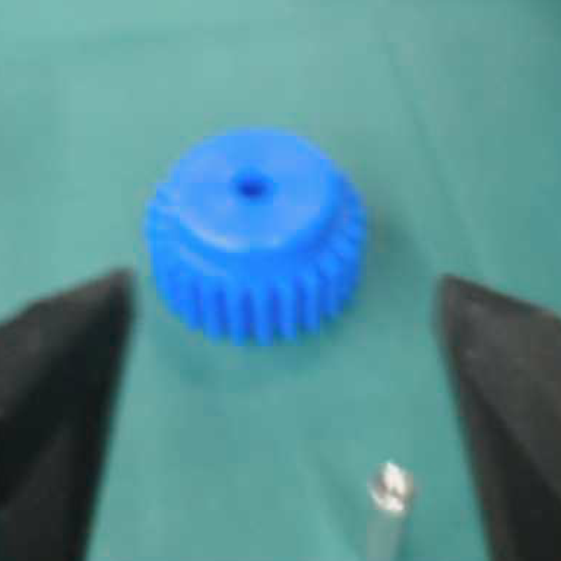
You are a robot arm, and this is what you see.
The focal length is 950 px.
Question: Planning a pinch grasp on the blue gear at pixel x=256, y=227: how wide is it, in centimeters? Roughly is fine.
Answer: Probably around 8 cm.

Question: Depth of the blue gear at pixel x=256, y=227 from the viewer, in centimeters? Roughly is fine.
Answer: 32 cm from the camera.

